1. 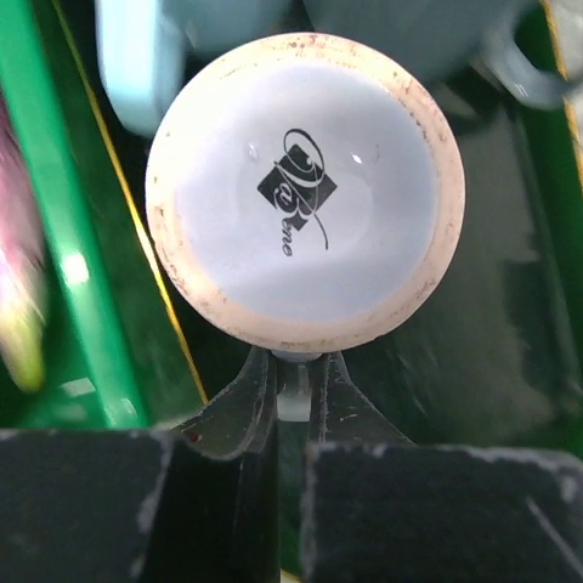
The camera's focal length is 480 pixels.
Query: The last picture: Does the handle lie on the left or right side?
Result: Right
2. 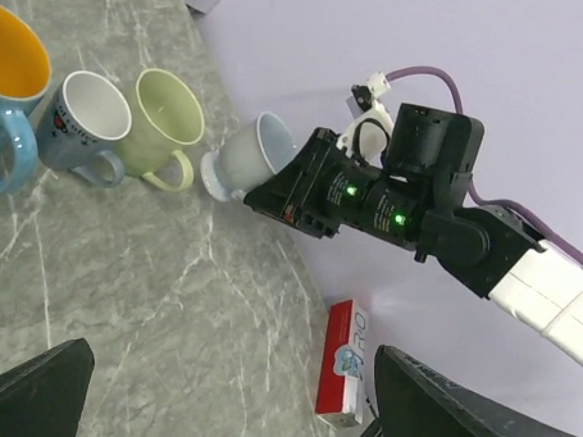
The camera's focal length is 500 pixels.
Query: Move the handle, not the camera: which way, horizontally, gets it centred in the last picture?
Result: Right
